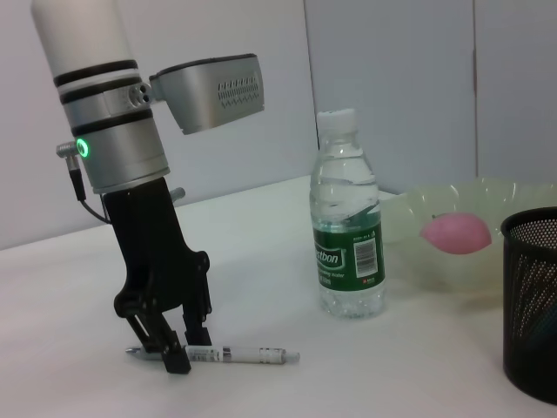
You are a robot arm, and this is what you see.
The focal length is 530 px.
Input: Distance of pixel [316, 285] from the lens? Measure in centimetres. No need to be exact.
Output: I'd estimate 54 centimetres.
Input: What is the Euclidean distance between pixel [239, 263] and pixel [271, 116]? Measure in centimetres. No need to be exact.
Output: I get 39 centimetres.
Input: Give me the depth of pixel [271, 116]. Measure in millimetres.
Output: It's 937 millimetres away.
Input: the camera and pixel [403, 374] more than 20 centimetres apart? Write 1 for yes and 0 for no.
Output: 1
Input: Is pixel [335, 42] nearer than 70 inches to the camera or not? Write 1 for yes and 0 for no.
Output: 1
